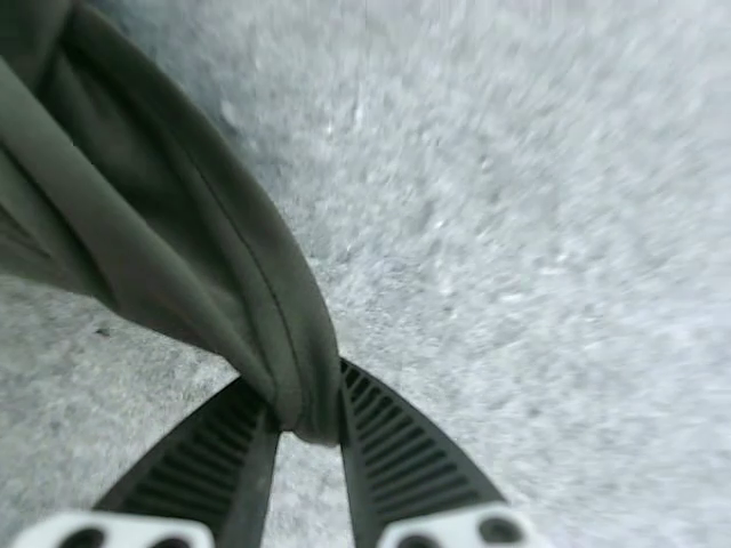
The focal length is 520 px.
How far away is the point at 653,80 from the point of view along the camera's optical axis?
236mm

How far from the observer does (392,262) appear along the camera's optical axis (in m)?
0.215

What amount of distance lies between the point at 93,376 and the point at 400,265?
127mm

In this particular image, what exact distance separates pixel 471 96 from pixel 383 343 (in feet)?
0.369

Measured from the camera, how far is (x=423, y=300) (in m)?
0.216

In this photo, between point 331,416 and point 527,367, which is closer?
point 331,416

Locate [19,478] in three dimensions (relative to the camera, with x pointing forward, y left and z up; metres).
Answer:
(0.193, 0.126, -0.078)

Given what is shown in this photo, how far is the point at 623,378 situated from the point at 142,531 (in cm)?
21.1

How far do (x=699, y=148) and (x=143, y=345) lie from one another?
0.255 meters

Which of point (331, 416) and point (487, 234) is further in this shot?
point (487, 234)

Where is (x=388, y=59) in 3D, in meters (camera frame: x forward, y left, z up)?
(0.221, -0.013, 0.089)

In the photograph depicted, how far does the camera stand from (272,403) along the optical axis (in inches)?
4.58

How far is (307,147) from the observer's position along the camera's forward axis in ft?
0.701

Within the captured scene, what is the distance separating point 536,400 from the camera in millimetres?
220

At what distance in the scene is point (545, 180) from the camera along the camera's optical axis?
0.743 feet

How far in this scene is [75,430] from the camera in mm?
196
